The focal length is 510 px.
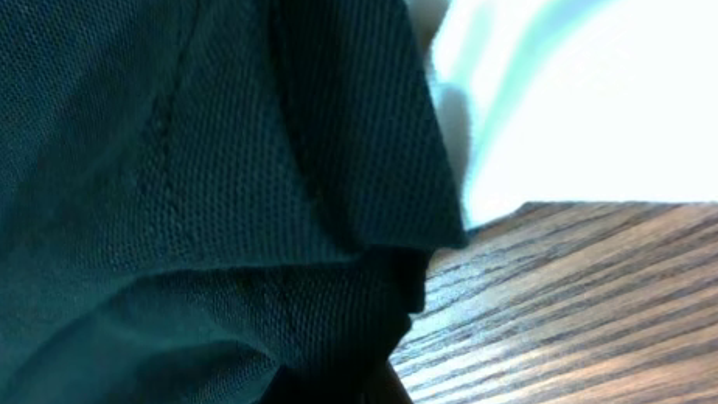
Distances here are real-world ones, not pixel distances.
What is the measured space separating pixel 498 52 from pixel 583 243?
0.038 metres

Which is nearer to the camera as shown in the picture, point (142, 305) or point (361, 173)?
point (361, 173)

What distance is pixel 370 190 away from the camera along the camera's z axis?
0.262 ft

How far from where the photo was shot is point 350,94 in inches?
2.95

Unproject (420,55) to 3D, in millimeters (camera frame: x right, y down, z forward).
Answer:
(9, -21, 72)

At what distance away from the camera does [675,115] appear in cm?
7.3

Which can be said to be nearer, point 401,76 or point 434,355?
point 401,76

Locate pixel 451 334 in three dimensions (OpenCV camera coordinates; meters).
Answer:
(0.019, 0.027, 0.106)

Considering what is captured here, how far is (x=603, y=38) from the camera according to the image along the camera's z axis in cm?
6.9

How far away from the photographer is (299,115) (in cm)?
7.7

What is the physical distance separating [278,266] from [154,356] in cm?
5.4

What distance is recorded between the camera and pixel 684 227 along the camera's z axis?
8.4 centimetres

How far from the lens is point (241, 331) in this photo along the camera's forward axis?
9.1 cm

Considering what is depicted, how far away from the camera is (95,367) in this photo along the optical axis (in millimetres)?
125

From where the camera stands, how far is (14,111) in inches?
3.76

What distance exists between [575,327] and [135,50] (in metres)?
0.096

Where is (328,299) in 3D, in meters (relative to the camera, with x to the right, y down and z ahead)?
(-0.005, 0.016, 0.084)

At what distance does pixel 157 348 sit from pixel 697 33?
0.386 feet

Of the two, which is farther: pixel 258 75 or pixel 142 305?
pixel 142 305

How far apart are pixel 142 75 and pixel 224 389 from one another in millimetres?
73
